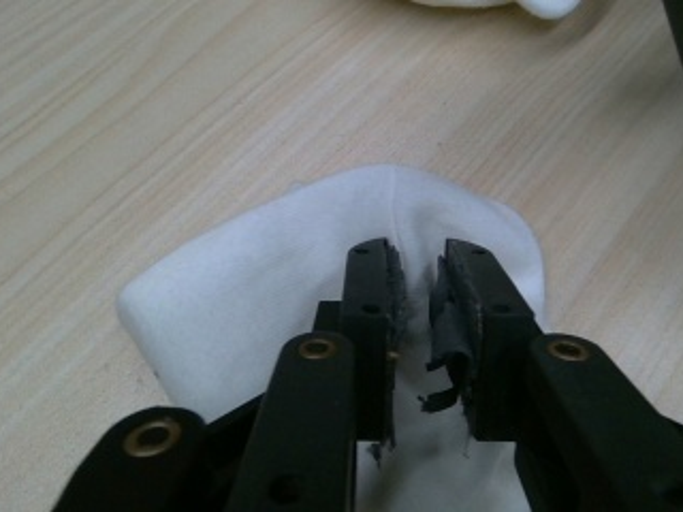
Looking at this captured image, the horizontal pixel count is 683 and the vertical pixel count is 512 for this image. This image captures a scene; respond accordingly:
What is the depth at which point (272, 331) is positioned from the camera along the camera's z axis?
9.6 centimetres

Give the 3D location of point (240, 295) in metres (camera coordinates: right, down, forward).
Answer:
(-0.020, 0.008, 0.096)

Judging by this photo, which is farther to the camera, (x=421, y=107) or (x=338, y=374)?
(x=421, y=107)

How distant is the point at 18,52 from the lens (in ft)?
0.56

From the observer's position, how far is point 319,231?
10.1cm

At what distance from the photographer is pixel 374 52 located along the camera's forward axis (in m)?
0.16

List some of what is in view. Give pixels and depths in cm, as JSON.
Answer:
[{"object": "smaller sock", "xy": [246, 297], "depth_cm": 9.6}]

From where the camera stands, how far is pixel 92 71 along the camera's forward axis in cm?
16.5

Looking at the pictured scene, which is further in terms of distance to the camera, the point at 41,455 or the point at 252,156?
the point at 252,156

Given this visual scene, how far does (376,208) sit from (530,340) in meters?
0.04

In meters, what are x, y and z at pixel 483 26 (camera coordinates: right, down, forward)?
(0.049, -0.080, 0.157)

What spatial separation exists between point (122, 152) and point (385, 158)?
8.2 centimetres

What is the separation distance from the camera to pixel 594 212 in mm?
125

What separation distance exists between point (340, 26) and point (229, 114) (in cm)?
5.1

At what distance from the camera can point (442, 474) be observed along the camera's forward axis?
0.312 feet

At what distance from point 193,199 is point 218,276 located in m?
0.05

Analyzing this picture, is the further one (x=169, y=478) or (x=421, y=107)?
(x=421, y=107)

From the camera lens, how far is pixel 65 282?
0.13 metres
